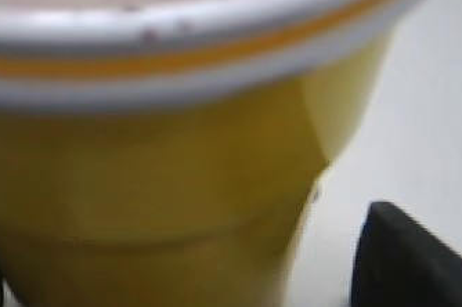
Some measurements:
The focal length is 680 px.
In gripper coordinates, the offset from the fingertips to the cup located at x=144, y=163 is 0 cm to the left, 4 cm up and 4 cm back.
